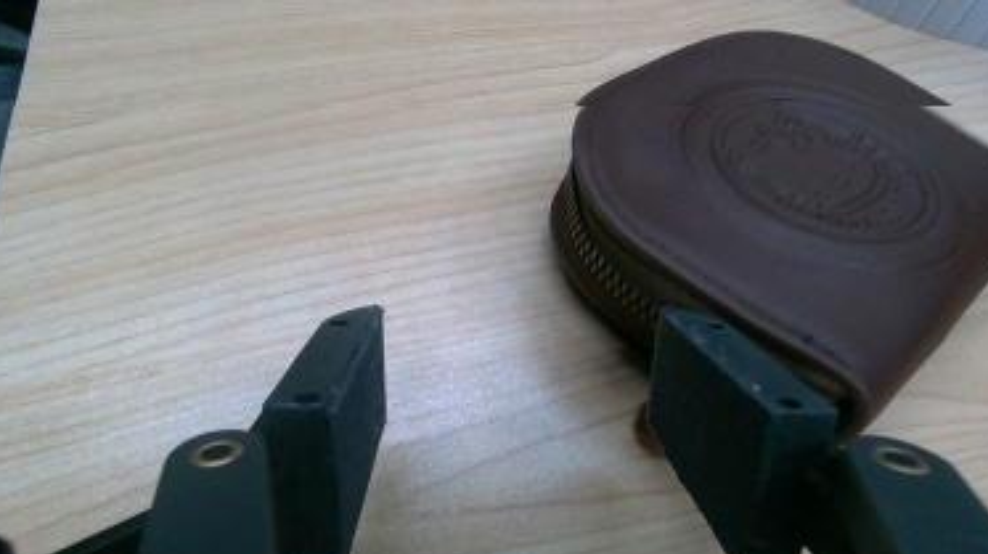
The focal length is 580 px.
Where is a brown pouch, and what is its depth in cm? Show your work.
Position in the image: (777, 202)
Opposite edges: (578, 119), (967, 301)
Span in the image = √((967 − 578)² + (301 − 119)²) = 429 px
Actual span ≈ 8.8 cm
Depth = focal length × actual span / span in the image = 580 × 8.8 / 429 = 11.9 cm
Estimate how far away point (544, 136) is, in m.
0.174
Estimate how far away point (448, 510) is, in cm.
11.4
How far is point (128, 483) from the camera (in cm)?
11.3
